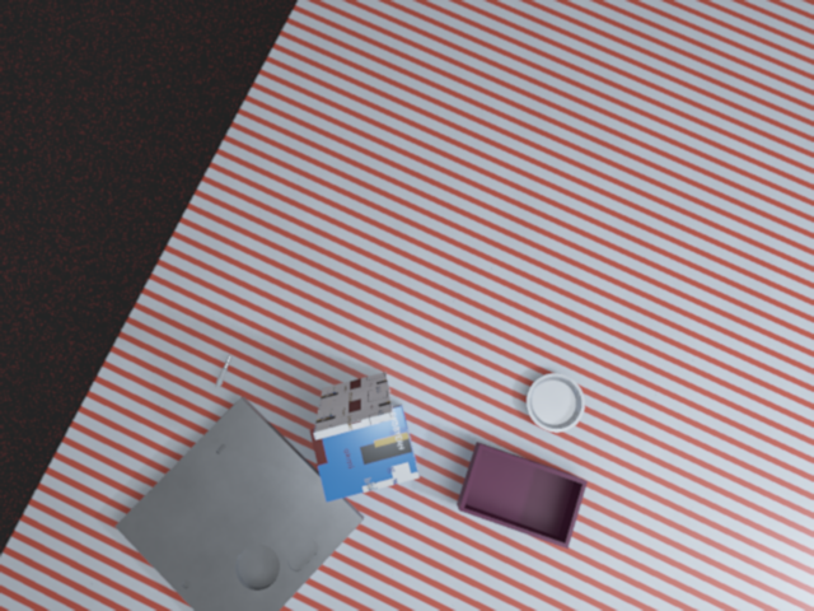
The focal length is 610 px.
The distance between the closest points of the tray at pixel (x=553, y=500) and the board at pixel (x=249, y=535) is 11 cm.
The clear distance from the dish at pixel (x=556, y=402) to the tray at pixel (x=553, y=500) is 4 cm.
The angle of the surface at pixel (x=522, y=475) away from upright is 90°.
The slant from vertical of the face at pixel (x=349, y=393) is 18°.
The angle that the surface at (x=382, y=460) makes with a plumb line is 90°.
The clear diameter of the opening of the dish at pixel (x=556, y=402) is 6 cm.
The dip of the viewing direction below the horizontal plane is 82°.
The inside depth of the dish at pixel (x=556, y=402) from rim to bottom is 1 cm.
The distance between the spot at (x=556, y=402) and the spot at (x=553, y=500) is 12 cm.
